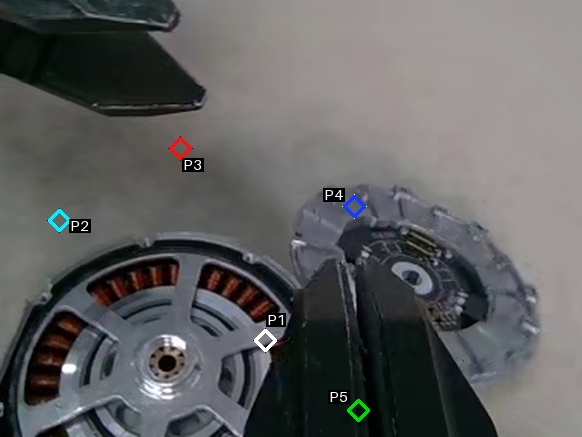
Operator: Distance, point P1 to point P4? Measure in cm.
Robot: 7.5 cm.
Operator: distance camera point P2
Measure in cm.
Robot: 21.8 cm.
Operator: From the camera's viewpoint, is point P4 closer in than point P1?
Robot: No.
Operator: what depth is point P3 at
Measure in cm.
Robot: 25.2 cm.
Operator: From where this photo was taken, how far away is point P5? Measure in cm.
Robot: 6.7 cm.
